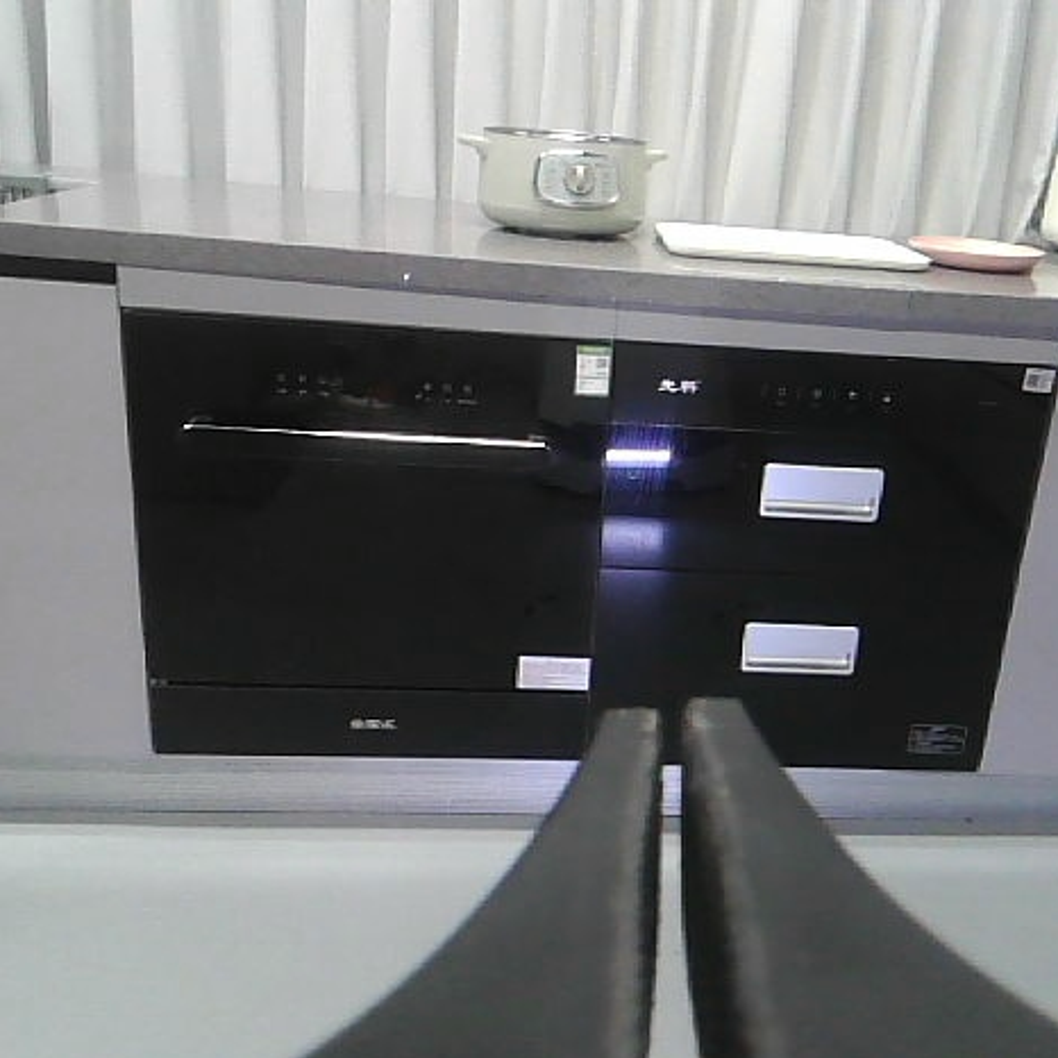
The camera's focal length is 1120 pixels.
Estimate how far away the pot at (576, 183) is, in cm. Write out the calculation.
Real span ≈ 23.6 cm
Opposite edges: (480, 178), (645, 187)
Apparent span = √((645 - 480)² + (187 - 178)²) = 165 px
Distance from the camera = focal length · real span / apparent span = 1120 · 23.6 / 165 = 160.2 cm
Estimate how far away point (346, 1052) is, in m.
0.061
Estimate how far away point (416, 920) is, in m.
1.460
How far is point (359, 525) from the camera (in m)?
1.477
